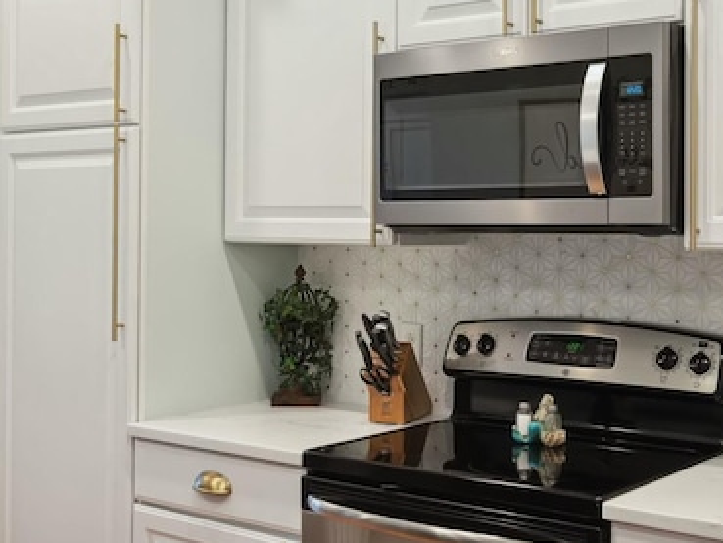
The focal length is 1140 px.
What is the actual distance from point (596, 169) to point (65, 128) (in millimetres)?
1406

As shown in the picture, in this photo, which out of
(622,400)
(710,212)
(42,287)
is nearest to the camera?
(710,212)

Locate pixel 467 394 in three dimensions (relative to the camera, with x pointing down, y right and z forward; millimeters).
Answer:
(298, 255, 2733)

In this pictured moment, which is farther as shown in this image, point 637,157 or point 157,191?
point 157,191

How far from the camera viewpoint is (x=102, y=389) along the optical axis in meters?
2.81

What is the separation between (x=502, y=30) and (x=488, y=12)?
0.18ft

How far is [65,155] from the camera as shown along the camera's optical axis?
290cm

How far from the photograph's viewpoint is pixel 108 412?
2.79 m

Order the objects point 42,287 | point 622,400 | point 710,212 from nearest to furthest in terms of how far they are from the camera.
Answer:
point 710,212, point 622,400, point 42,287

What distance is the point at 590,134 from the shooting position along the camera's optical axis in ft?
7.00

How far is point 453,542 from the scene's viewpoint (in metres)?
2.04

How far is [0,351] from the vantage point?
3.04 meters

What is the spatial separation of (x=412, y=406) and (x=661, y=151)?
0.94 meters

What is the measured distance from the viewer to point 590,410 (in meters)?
2.50

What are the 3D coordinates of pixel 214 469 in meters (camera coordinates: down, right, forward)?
(0.44, -0.32, 2.53)

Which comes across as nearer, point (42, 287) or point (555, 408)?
point (555, 408)

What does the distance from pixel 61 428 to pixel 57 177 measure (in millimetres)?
627

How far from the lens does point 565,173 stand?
7.32 ft

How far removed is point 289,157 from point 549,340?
2.50 feet

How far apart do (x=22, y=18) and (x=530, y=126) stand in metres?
1.43

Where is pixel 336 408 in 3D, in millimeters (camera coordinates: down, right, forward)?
(357, -66, 2966)

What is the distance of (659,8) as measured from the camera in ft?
7.01
